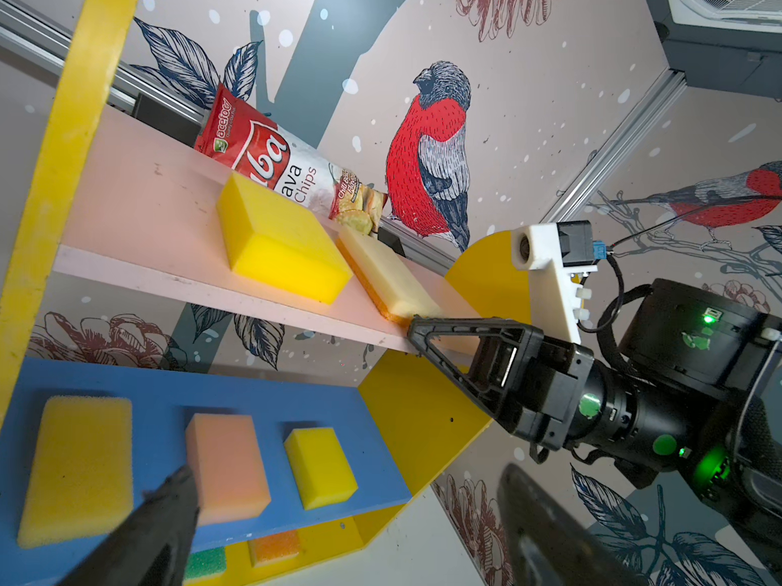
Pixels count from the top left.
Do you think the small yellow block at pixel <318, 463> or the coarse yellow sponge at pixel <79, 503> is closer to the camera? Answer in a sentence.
Of the coarse yellow sponge at pixel <79, 503> and the small yellow block at pixel <318, 463>, the one nearer the lens is the coarse yellow sponge.

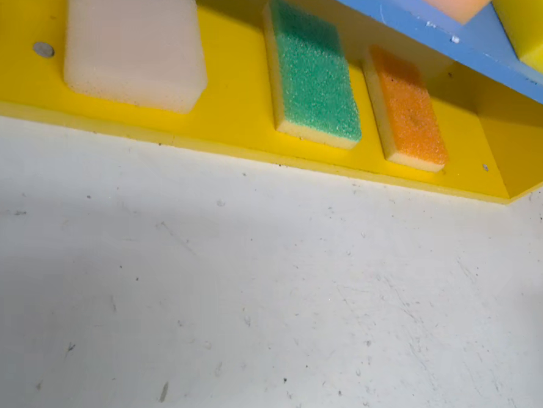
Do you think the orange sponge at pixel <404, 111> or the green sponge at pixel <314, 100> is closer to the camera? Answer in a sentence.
Of the green sponge at pixel <314, 100> and the orange sponge at pixel <404, 111>, the one nearer the lens is the green sponge.

